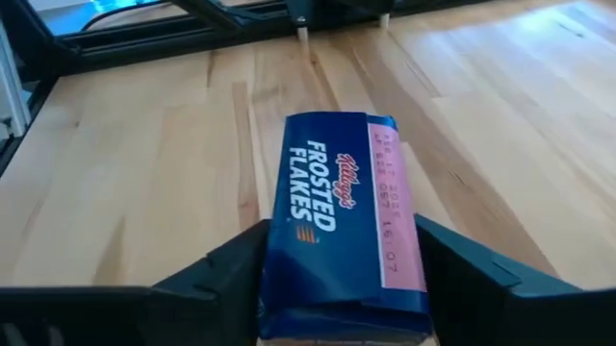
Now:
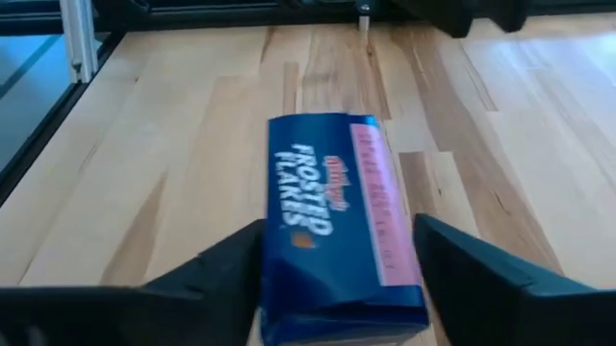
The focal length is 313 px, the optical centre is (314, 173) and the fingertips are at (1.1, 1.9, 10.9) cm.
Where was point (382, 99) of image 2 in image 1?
[333, 103]
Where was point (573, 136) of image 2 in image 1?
[513, 111]
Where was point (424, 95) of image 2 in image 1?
[372, 93]
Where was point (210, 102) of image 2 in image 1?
[161, 134]
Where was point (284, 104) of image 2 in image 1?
[237, 123]
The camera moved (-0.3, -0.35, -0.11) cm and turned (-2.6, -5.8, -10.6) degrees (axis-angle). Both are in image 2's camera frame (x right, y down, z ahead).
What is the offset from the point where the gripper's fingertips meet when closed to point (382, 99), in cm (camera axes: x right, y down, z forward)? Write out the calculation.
In image 1: (333, 103)
Lens distortion: small
Without the rotation = (333, 103) rotated by (2.6, 5.8, 10.6) degrees = (380, 95)
Shift in y = 95 - 99 = -4 px, too small to triangulate
Depth ~ 30.2 cm
Right of the camera = (x - centre x) * depth / focal length = (382 - 314) * 30.2 / 313 = 6.6 cm
Down from the camera = (y - centre y) * depth / focal length = (99 - 173) * 30.2 / 313 = -7.1 cm
From the fingertips = (right, down, depth) - fingertips = (6.6, -7.1, 30.2) - (1.1, 1.9, 10.9) = (5.5, -9.0, 19.3) cm
Between the fingers? no
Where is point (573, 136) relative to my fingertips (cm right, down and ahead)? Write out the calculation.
In image 1: (513, 111)
Lens distortion: small
Without the rotation = (513, 111) rotated by (2.6, 5.8, 10.6) degrees = (573, 135)
Shift in y = 135 - 136 = -1 px, too small to triangulate
Depth ~ 26.4 cm
Right of the camera ~ 22.2 cm
Down from the camera ~ -3.1 cm
From the fingertips = (right, down, depth) - fingertips = (22.2, -3.1, 26.4) - (1.1, 1.9, 10.9) = (21.1, -5.0, 15.5) cm
Between the fingers? no
